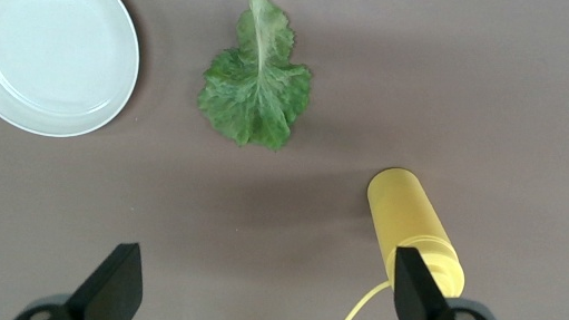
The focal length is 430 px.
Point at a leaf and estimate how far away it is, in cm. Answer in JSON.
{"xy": [252, 98], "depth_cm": 47.3}
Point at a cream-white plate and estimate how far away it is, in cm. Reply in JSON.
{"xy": [45, 39], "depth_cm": 46.7}
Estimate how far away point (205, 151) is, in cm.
50.9
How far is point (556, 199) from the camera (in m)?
0.519
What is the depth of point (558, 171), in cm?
50.8
